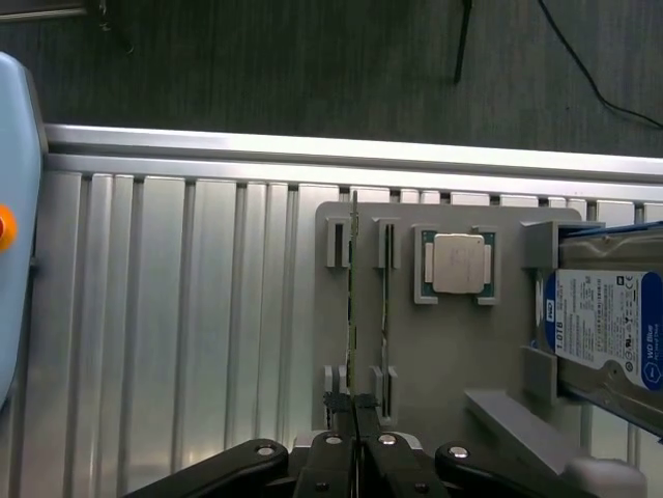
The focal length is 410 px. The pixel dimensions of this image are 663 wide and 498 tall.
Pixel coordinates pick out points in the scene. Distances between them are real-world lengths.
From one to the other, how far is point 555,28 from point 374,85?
57.8cm

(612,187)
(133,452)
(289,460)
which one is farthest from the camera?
(612,187)

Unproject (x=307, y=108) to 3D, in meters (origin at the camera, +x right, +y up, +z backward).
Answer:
(-0.067, 0.411, -1.153)

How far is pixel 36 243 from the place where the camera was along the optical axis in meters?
0.307

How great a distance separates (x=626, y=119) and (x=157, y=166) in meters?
1.384

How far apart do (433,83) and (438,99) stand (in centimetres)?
4.8

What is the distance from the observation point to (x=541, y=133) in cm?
118.2

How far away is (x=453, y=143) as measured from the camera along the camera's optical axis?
3.836 ft

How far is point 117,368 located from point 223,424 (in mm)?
91

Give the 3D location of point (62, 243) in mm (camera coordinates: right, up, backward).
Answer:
(-204, 8, -308)

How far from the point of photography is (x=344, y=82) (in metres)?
1.160

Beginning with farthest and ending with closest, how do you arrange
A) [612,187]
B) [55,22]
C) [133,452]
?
[55,22] → [612,187] → [133,452]

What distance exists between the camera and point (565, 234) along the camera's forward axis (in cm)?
27.9

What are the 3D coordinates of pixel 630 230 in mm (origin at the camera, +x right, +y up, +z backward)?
(164, 13, -221)

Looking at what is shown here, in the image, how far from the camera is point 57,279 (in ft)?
1.008

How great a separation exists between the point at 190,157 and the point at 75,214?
9.7 cm

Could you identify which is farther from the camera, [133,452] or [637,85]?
[637,85]

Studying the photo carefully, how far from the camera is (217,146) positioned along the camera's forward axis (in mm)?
315

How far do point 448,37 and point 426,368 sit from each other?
1161mm

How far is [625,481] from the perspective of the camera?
17.5 centimetres

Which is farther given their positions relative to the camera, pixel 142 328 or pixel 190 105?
pixel 190 105

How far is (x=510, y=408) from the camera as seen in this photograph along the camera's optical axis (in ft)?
0.918
